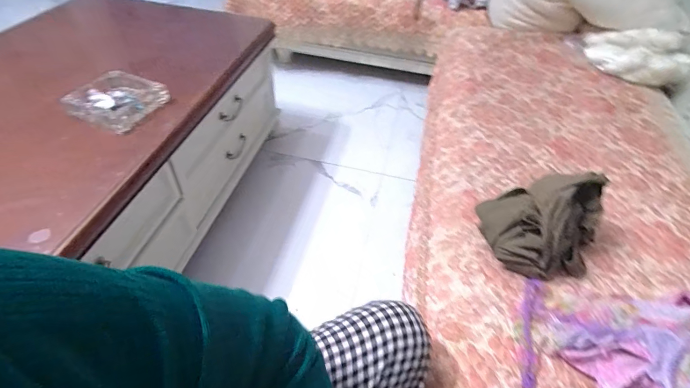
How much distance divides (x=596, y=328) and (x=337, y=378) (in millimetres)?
385

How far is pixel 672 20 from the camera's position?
3.748ft

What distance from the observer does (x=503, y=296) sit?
59.7cm

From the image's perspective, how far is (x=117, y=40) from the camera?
113.6 centimetres

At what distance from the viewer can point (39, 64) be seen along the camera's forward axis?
3.492ft

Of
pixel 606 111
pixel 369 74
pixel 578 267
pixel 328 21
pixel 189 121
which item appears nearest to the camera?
pixel 578 267

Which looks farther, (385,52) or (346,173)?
(385,52)

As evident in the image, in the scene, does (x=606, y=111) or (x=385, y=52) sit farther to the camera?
(x=385, y=52)

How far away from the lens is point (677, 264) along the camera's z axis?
65.5cm

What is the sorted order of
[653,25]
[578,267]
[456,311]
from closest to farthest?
1. [456,311]
2. [578,267]
3. [653,25]

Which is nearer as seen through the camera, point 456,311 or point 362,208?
point 456,311

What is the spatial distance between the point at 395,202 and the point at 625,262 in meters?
0.694

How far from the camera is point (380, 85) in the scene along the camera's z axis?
178.0 centimetres

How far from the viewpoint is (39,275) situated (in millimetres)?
165

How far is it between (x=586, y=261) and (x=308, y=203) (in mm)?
860

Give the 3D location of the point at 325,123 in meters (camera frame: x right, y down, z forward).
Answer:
(-0.086, -0.308, 1.597)

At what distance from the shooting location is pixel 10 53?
1074 mm

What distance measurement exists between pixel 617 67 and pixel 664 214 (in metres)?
0.616

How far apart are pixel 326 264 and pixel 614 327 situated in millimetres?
773

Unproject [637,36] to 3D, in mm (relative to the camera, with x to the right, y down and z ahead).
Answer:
(917, -493, 1152)

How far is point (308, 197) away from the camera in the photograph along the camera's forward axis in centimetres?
131.4

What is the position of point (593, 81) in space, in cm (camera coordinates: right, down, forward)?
(77.0, -34.9, 113.6)

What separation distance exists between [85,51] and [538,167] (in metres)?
1.303
